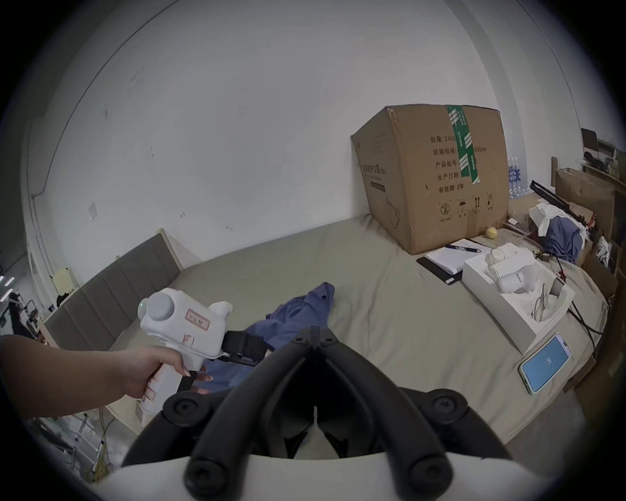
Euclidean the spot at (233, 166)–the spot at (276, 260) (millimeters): 672
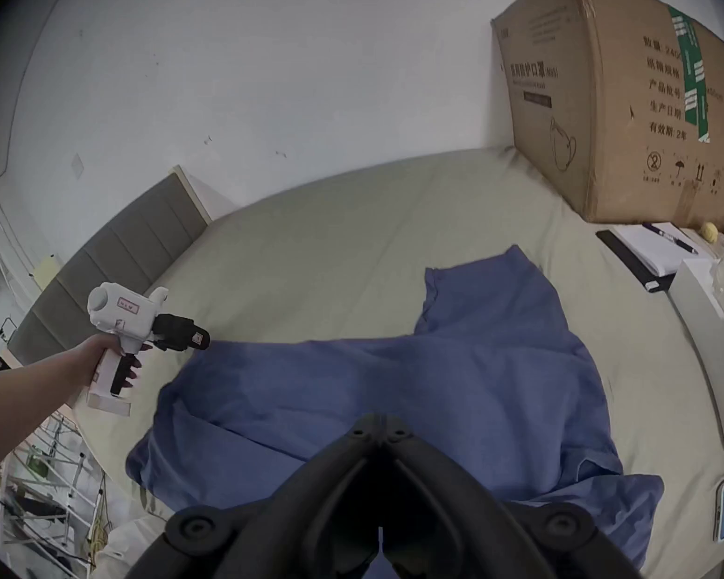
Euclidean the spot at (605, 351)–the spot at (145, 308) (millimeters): 633
